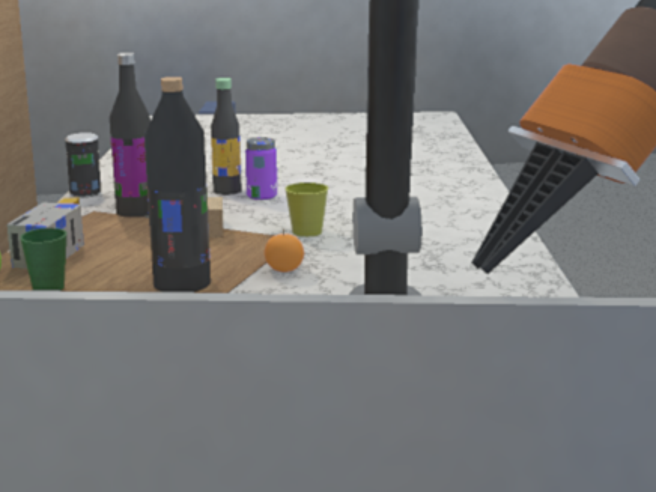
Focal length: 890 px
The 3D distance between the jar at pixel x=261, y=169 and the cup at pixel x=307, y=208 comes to 0.24 m.
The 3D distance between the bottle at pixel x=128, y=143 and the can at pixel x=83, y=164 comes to 0.20 m.
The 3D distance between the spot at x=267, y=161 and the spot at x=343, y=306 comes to 0.81 m.
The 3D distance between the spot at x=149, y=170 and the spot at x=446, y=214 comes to 0.63 m.
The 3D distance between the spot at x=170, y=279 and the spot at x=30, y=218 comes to 0.28 m.
